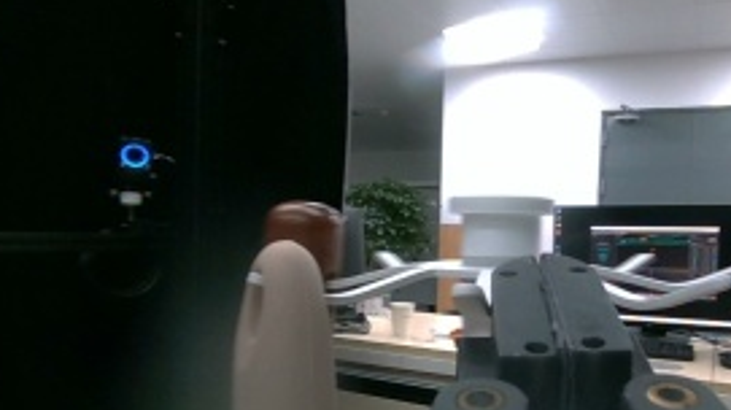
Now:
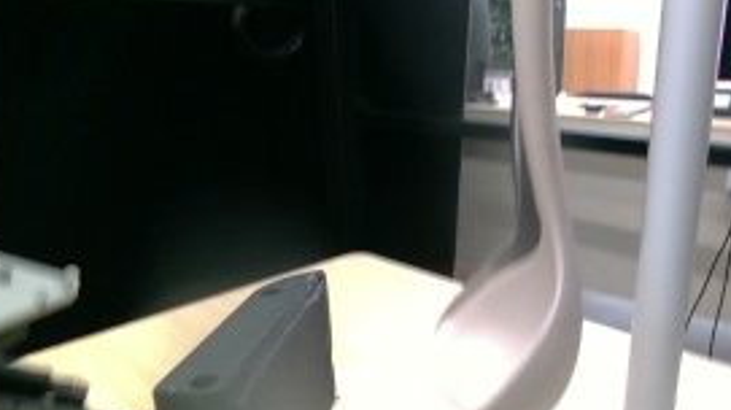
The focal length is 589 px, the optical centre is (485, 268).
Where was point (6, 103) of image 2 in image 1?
out of view
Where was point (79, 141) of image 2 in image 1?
out of view
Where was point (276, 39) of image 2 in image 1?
[129, 278]
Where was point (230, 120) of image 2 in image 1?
[62, 368]
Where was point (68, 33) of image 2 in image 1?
out of view
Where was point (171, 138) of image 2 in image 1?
out of view
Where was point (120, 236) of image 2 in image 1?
out of view
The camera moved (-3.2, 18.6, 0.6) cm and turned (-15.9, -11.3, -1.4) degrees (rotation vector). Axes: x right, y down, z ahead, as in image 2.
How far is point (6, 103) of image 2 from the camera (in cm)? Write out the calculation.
In image 1: out of view, so can't triangulate
Estimated depth: about 107.2 cm
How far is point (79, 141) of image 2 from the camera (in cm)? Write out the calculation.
In image 1: out of view, so can't triangulate
Estimated depth: about 118.6 cm
